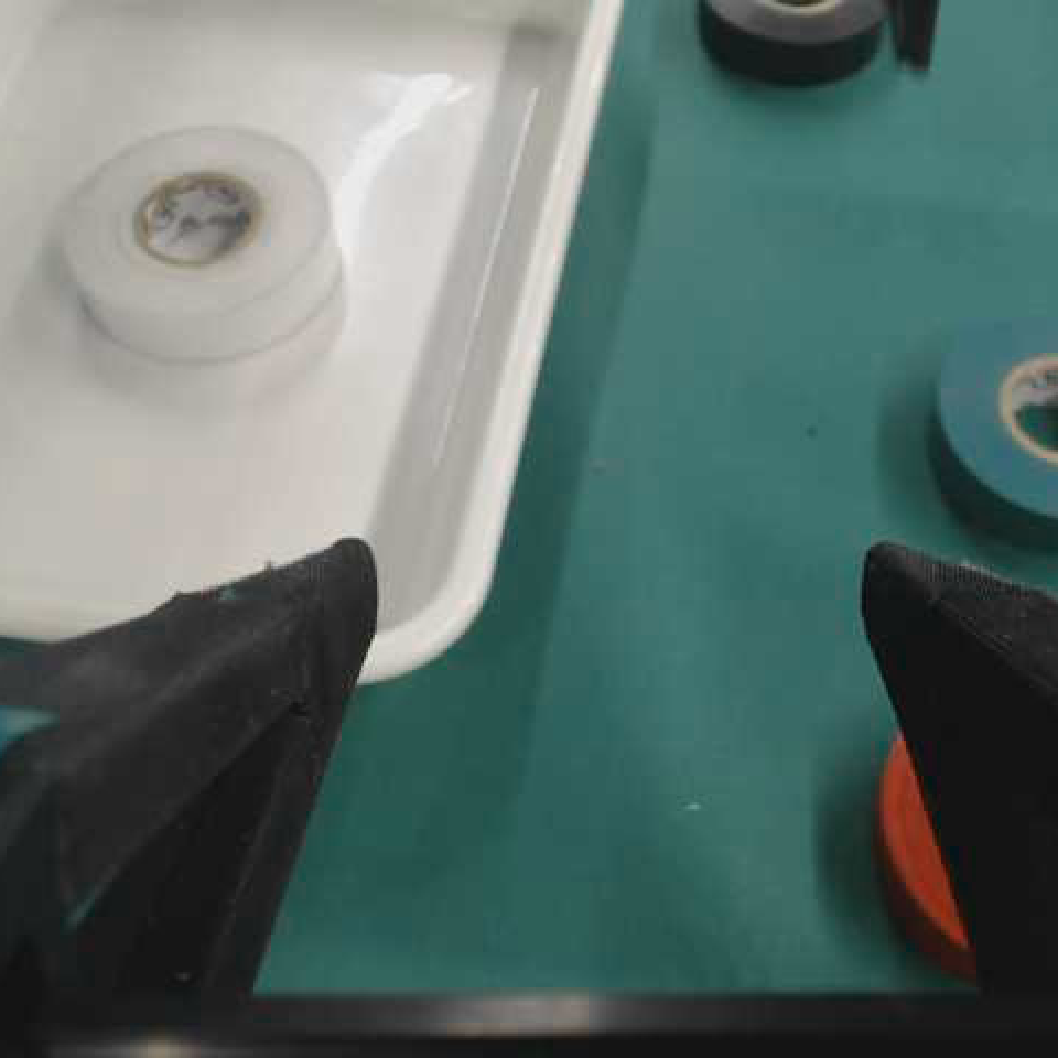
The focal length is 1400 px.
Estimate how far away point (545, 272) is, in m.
0.376
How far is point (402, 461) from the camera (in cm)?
39.1
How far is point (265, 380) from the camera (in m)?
0.404
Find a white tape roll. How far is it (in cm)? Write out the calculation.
Location: (199, 236)
Edges: (73, 277), (329, 213)
Apparent size = sqrt((329 - 73)^2 + (277 - 213)^2) = 264 px
Actual size ≈ 7.4 cm
Depth = focal length * actual size / apparent size = 1400 * 7.4 / 264 = 39.2 cm
